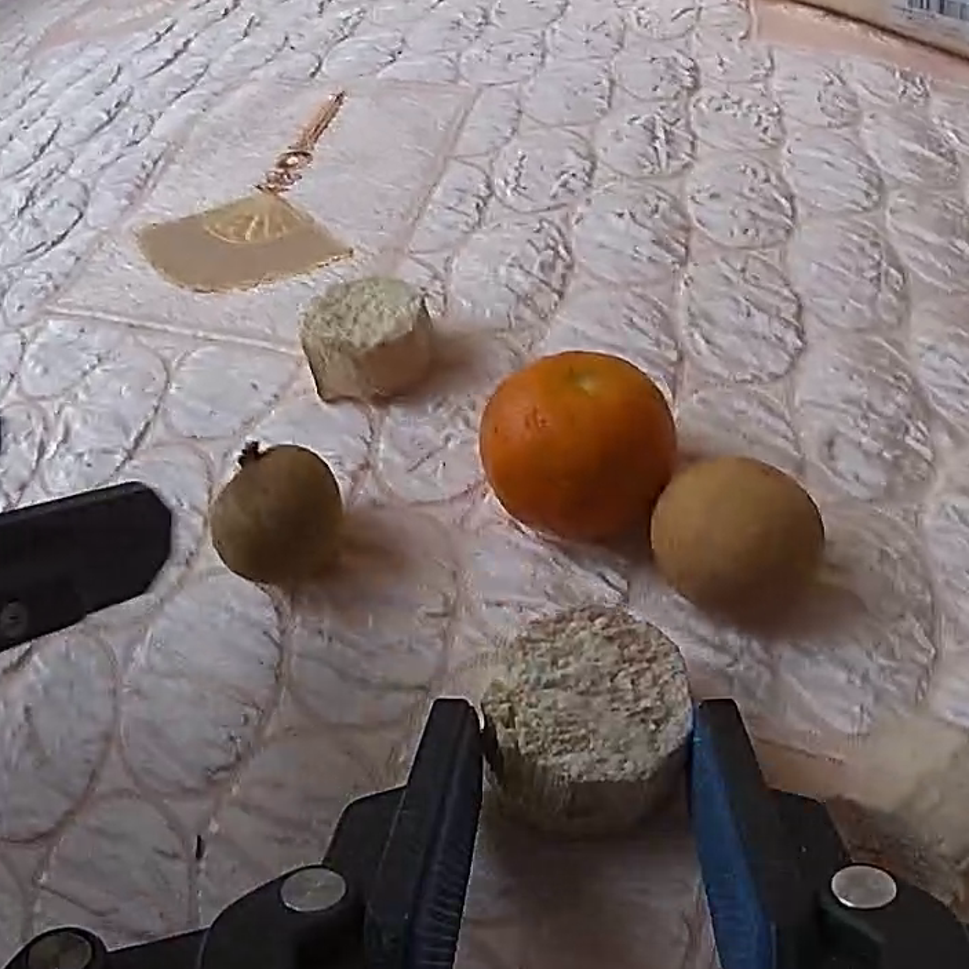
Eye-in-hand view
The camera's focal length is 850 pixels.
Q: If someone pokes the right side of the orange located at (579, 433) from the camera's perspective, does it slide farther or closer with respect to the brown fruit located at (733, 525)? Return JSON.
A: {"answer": "farther"}
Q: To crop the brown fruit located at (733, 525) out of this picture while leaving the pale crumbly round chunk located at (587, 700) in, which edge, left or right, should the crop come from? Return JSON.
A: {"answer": "right"}
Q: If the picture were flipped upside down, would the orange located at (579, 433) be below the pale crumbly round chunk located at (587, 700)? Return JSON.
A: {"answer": "yes"}
